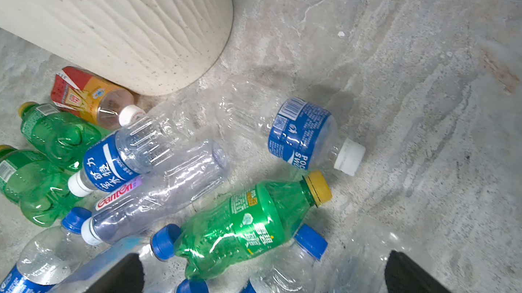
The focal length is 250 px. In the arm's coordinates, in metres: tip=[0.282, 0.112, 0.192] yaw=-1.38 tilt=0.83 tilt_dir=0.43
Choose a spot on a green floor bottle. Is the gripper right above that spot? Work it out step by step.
Green floor bottle: pixel (62, 135)
Where the gripper would land: (299, 236)
Gap right in the picture ~ -0.295 m
Gap up in the picture ~ 0.110 m
Picture right, in the arm's axes = (cos(yaw), sin(yaw)) = (cos(-1.38), sin(-1.38)) = (0.190, -0.982)
Picture up, in the arm's axes = (-sin(yaw), cos(yaw)) = (0.982, 0.190)
Move = gap right * picture right + gap up * picture up = -0.295 * (0.190, -0.982) + 0.110 * (0.982, 0.190) = (0.052, 0.311) m
Goal = tip + move = (0.282, 0.112) + (0.052, 0.311) = (0.334, 0.423) m
Length of the move = sqrt(0.052**2 + 0.311**2) = 0.315 m
Lined up (within 0.02 m)? 0.315 >= 0.02, so no
